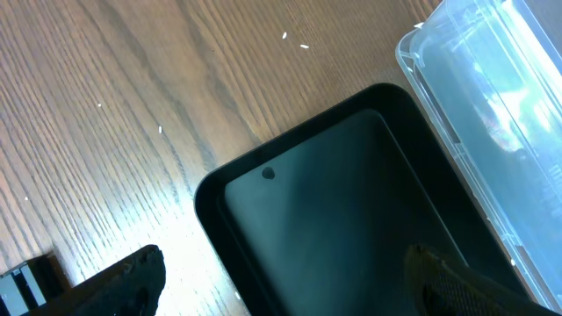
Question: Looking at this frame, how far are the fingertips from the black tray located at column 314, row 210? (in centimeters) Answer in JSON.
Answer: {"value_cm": 15.7}

